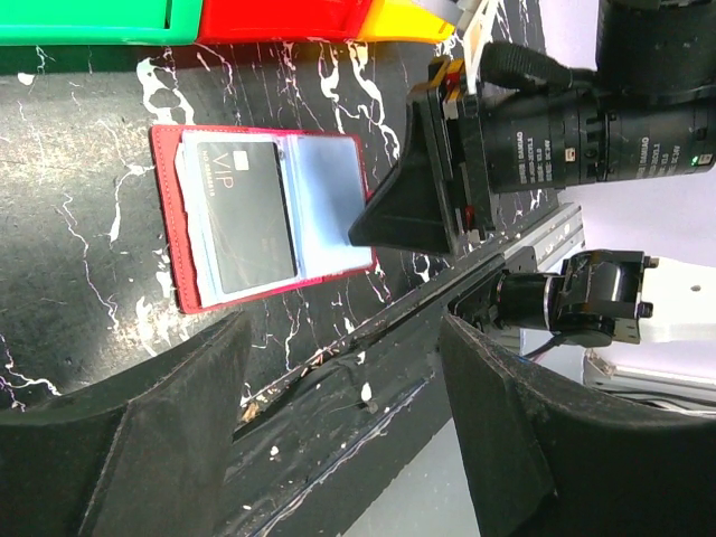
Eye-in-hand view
The dark card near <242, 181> lies to the gripper's left.
The forward offset of the dark card from the gripper's fingertips along the gripper's axis is 12 cm.
The forward distance from the fingertips along the gripper's pointing direction to the card holder near <327, 256> is 12 cm.
